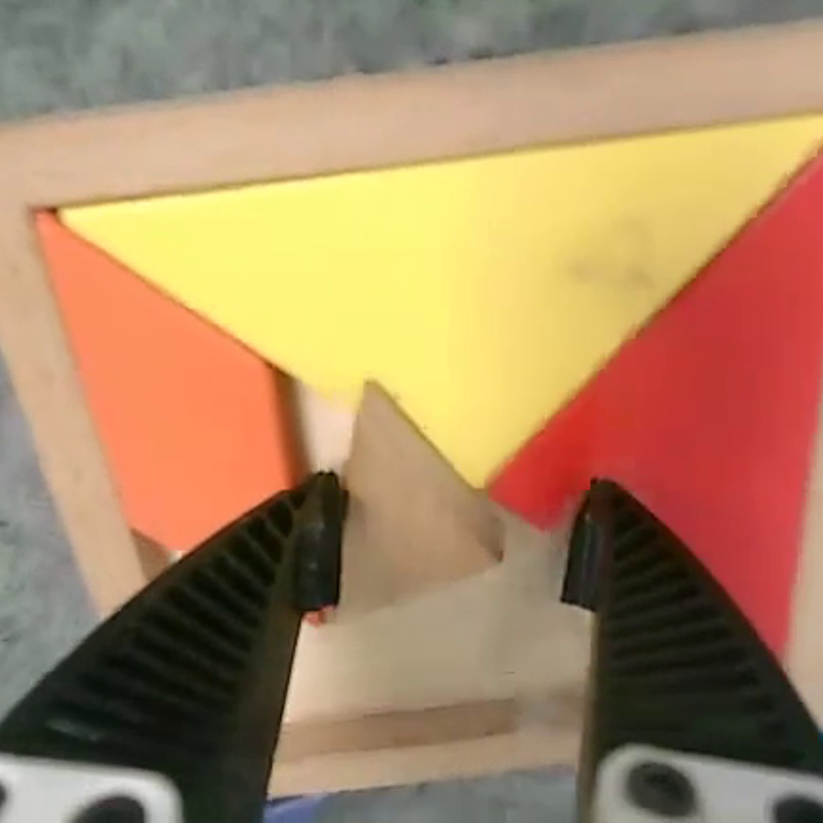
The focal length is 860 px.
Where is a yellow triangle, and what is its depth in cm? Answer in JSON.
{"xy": [472, 284], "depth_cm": 11.7}
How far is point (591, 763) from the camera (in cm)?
7.7
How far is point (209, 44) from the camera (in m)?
0.112
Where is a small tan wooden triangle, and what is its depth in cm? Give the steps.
Position in the image: (420, 530)
Edges: (353, 500), (492, 507)
Apparent span = sqrt((492 - 353)^2 + (507 - 500)^2) = 139 px
Actual span ≈ 2.2 cm
Depth = focal length * actual span / apparent span = 860 * 2.2 / 139 = 13.6 cm
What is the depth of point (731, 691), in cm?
8.6
